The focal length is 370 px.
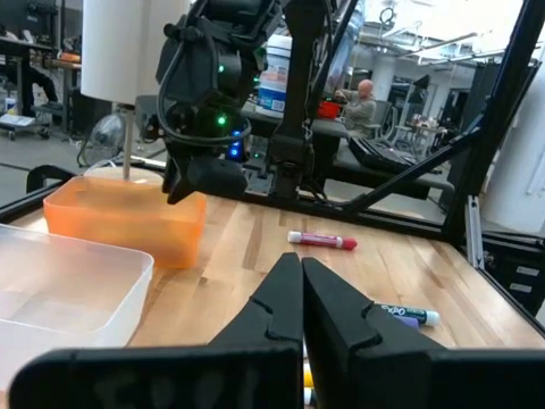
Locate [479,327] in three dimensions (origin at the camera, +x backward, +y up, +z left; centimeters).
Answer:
(-41.9, -14.2, -23.8)

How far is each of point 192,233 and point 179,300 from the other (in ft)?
0.259

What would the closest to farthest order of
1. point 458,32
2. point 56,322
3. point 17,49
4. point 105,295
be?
point 56,322, point 105,295, point 17,49, point 458,32

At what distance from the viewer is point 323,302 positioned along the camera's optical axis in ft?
0.255

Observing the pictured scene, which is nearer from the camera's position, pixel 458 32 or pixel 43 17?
pixel 43 17

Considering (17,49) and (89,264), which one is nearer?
(89,264)

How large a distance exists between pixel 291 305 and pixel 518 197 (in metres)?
3.784

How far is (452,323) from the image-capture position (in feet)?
1.378

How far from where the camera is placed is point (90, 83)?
1.724 ft

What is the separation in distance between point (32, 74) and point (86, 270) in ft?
12.241

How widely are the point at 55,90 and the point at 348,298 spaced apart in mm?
4060

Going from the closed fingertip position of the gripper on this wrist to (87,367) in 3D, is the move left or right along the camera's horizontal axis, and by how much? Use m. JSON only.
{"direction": "left", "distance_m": 0.028}

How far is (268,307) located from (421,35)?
14.166ft

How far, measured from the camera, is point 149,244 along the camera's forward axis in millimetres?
418

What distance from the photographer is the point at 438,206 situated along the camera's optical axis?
78.3 cm

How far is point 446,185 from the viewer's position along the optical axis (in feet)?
2.497

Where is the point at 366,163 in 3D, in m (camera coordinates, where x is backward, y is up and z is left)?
(-0.861, 0.097, -0.219)

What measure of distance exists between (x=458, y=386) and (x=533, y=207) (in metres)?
3.804

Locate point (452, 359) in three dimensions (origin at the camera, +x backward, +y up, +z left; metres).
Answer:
(-0.035, -0.015, -0.017)

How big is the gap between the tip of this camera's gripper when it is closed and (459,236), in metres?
0.700

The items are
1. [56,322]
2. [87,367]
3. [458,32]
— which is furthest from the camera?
[458,32]

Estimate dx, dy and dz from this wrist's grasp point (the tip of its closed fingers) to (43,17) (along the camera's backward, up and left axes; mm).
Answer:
(-2918, 1572, 1911)

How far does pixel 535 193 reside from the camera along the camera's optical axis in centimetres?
311.5

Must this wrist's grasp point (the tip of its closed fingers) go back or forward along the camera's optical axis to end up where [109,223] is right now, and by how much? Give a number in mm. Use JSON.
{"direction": "forward", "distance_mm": 298}

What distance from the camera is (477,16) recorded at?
135.64 inches

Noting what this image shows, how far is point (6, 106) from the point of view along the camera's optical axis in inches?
128.59

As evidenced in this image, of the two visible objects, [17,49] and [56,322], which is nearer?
[56,322]
